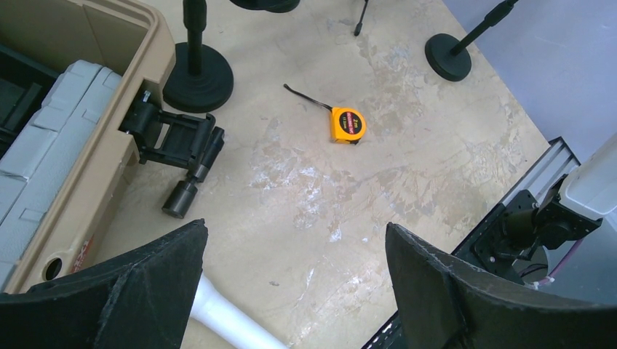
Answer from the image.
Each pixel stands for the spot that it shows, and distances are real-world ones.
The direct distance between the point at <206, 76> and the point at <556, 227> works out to 55.5 cm.
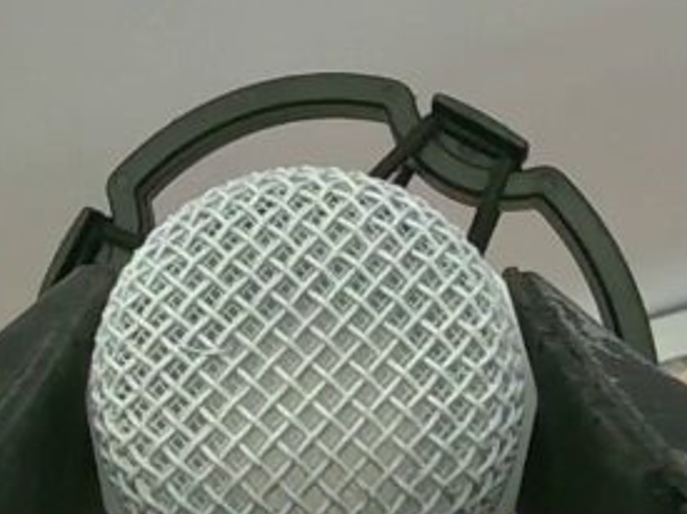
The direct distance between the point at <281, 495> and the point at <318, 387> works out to 1.0 cm.
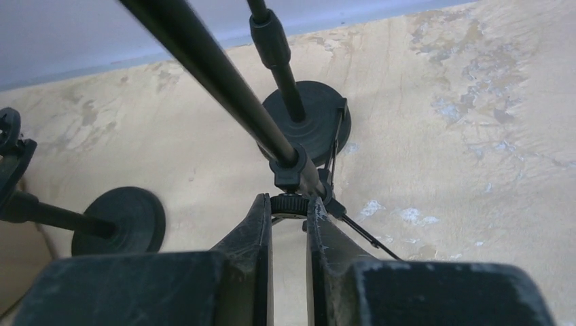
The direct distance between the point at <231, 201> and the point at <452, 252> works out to 21.9 cm.
